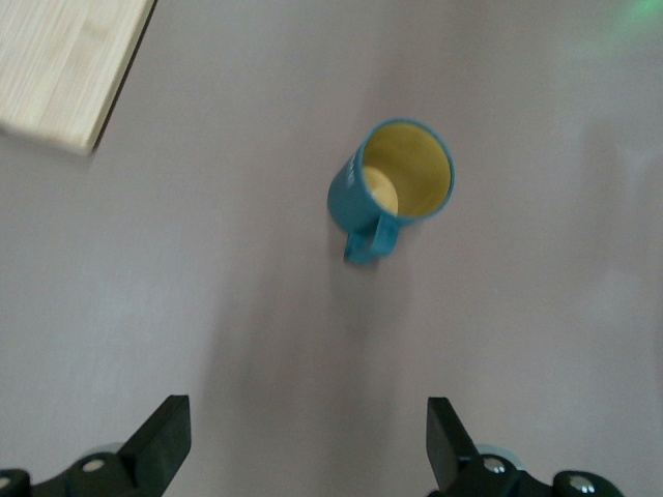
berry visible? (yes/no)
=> no
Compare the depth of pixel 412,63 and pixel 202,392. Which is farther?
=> Pixel 412,63 is the more distant one.
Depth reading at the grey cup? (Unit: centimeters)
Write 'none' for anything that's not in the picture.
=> none
